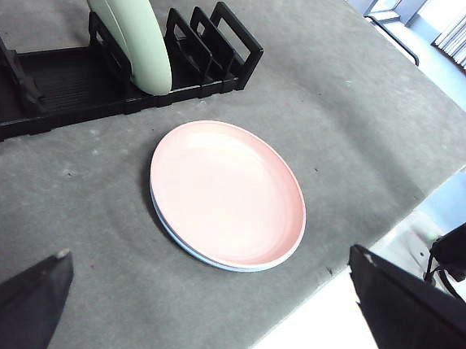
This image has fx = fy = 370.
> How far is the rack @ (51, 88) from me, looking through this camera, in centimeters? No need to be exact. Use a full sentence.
The z-distance from the camera to the rack @ (51, 88) is 47 cm.
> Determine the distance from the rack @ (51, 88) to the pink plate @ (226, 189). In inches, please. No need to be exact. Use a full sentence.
The 3D distance between the rack @ (51, 88) and the pink plate @ (226, 189) comes to 10 in.
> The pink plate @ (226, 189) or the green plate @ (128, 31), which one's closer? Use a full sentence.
Looking at the green plate @ (128, 31) and the pink plate @ (226, 189), what sits nearer the lens is the green plate.
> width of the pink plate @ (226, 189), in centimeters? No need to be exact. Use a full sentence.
Side to side, the width of the pink plate @ (226, 189) is about 20 cm.
